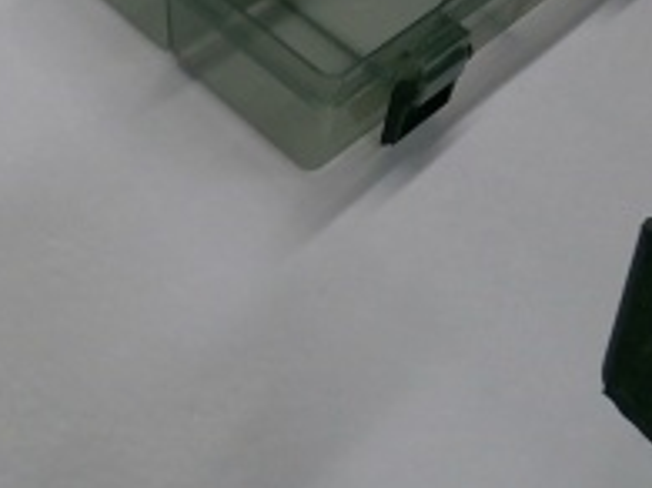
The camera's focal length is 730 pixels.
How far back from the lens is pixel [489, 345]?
Depth: 20.1 centimetres.
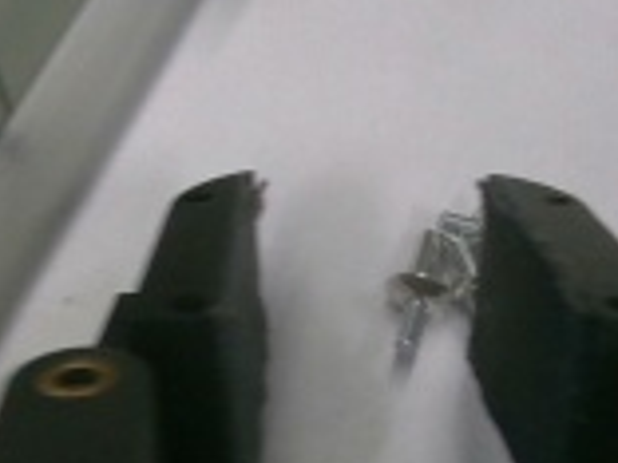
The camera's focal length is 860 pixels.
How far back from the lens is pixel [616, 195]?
Depth: 13.5 centimetres.
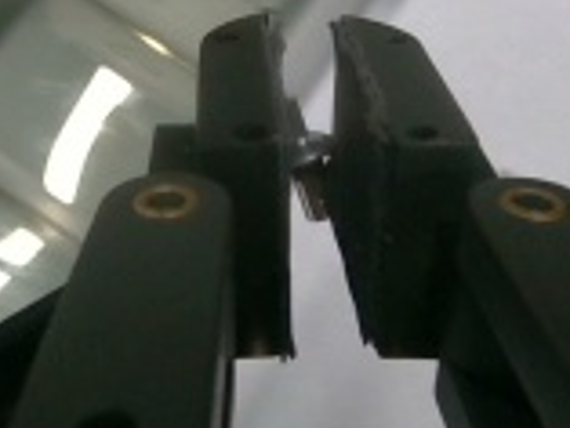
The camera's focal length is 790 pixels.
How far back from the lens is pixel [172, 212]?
Depth: 7.9 centimetres.
